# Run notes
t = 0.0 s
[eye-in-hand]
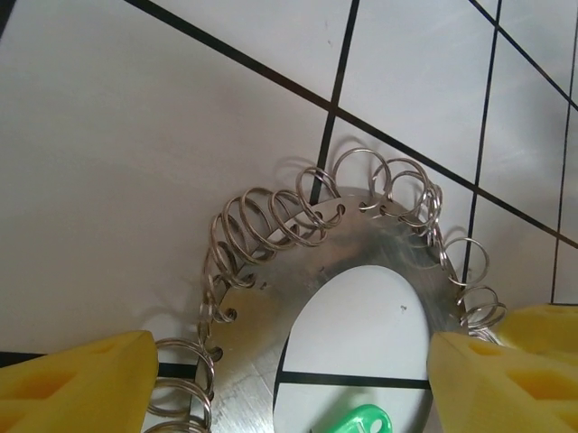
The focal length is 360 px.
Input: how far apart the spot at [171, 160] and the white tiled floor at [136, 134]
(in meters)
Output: 0.011
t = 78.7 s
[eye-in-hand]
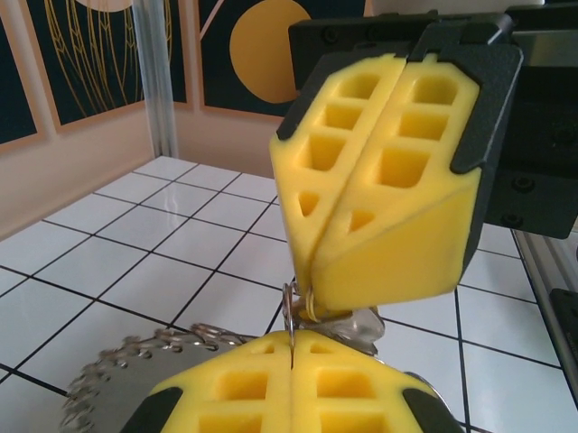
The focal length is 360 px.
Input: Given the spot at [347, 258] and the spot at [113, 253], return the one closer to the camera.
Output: spot at [347, 258]
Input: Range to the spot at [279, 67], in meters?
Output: 0.669
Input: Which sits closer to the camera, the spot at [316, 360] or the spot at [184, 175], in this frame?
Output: spot at [316, 360]
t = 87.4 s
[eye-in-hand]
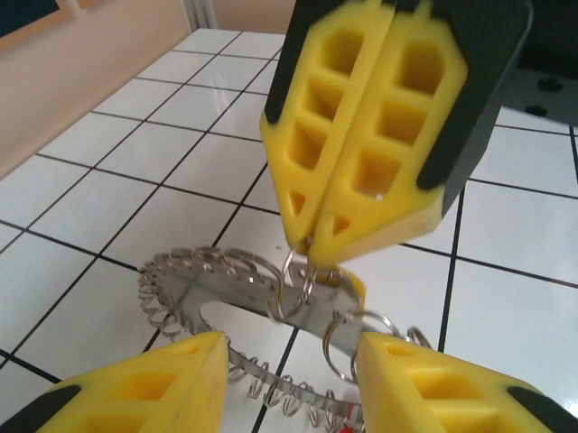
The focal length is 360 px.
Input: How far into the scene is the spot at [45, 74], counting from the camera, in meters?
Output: 0.479
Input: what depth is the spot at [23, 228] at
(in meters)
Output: 0.365
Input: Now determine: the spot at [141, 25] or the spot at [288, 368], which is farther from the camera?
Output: spot at [141, 25]
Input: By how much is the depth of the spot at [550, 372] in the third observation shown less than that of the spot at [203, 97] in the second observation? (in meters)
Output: 0.520
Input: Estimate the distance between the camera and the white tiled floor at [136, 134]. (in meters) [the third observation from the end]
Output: 0.100
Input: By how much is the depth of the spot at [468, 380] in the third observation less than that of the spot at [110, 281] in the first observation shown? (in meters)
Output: 0.028
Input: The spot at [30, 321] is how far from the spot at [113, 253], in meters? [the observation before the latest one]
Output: 0.129
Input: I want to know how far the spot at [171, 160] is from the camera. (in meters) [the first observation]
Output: 0.105
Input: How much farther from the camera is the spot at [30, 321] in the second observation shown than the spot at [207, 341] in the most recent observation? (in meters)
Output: 0.292
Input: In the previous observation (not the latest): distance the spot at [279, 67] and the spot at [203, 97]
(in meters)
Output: 0.183
